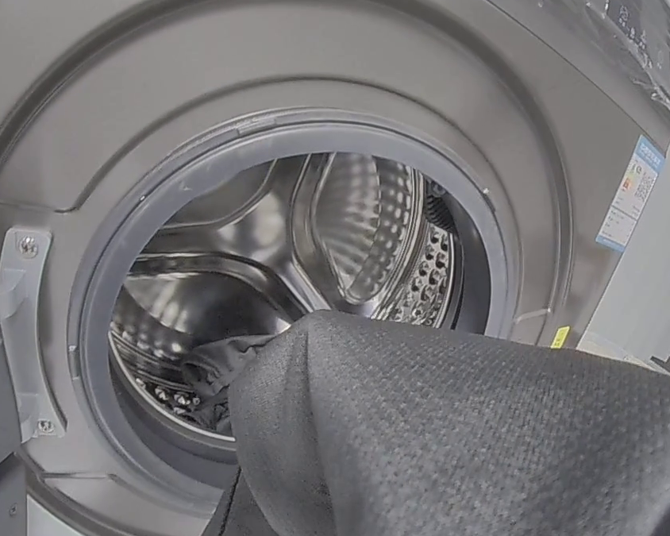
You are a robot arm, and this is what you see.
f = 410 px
If you measured straight from the spot at pixel (176, 13) to the spot at pixel (527, 70) with a ruler, what would you get?
Answer:
About 20.4 centimeters.
For the log: distance between the spot at pixel (633, 79) and the spot at pixel (105, 329)?
Answer:
About 40.8 centimeters.
What distance is the spot at pixel (664, 259) from the camera at?
Answer:
About 140.7 centimeters.
camera-to-spot at pixel (527, 70) minus camera-to-spot at pixel (176, 13)?
Answer:
About 5.9 centimeters.
dist the spot at pixel (664, 259) to the spot at pixel (98, 353)?
Answer:
About 193.3 centimeters.
From the camera, how far is the spot at pixel (105, 329)?
Answer:
About 22.2 centimeters.
From the camera's point of view, is the spot at pixel (106, 143) or the spot at pixel (98, 353) farther away?
Answer:
The spot at pixel (98, 353).
